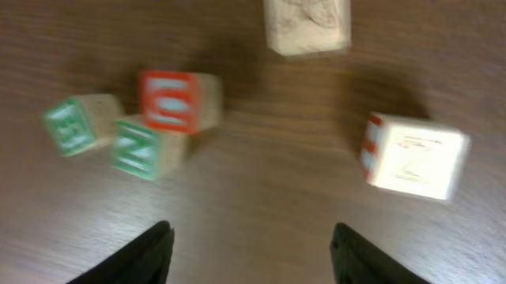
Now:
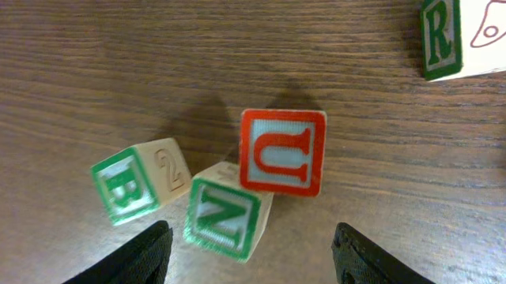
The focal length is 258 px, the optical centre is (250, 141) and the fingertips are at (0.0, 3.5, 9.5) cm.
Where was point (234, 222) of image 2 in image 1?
[144, 151]
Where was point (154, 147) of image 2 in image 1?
[92, 100]
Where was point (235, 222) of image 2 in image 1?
[144, 151]
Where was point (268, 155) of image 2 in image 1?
[162, 103]
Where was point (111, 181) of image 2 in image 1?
[58, 123]
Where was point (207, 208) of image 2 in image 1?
[125, 142]
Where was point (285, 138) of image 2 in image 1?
[173, 92]
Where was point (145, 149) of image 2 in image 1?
[84, 100]
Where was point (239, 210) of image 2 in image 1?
[147, 143]
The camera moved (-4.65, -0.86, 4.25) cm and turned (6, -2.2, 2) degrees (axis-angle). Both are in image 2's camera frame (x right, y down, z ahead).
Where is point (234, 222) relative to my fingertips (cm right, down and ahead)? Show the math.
Same point in image 1: (144, 151)
Lens distortion: small
Corrected for the turn = (144, 151) rotated by (-6, 2.2, -2) degrees = (155, 181)
Disparity in x = 155 − 234 = -79 px
Pixels from centre = 155 − 250 = -95 px
Depth = (focal length × move right − pixels from centre × move ahead) / disparity = (258 × (-4.65) − (-95) × 4.25) / (-79) = (-1199.7 − (-403.75)) / (-79) = -795.95 / (-79) = 10.1 cm
Right of the camera = (x − centre x) × depth / focal length = (234 − 250) × 10.1 / 258 = -0.6 cm
Down from the camera = (y − centre y) × depth / focal length = (222 − 141) × 10.1 / 258 = 3.2 cm
Offset = (right, down, depth) − fingertips = (-0.6, 3.2, 10.1) − (0.0, 3.5, 9.5) = (-0.6, -0.3, 0.6) cm
Would closing now pinch that exact spot? maybe
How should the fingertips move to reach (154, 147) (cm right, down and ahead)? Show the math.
Same point in image 1: (92, 100)
Lens distortion: small
Corrected for the turn = (92, 100) rotated by (-6, 2.2, -2) degrees = (106, 133)
Disparity in x = 106 − 154 = -48 px
Pixels from centre = 106 − 250 = -144 px
Depth = (focal length × move right − pixels from centre × move ahead) / disparity = (258 × (-4.65) − (-144) × 4.25) / (-48) = (-1199.7 − (-612)) / (-48) = -587.7 / (-48) = 12.2 cm
Right of the camera = (x − centre x) × depth / focal length = (154 − 250) × 12.2 / 258 = -4.5 cm
Down from the camera = (y − centre y) × depth / focal length = (147 − 141) × 12.2 / 258 = 0.3 cm
Offset = (right, down, depth) − fingertips = (-4.5, 0.3, 12.2) − (0.0, 3.5, 9.5) = (-4.5, -3.2, 2.7) cm
Would closing now pinch that exact spot? no
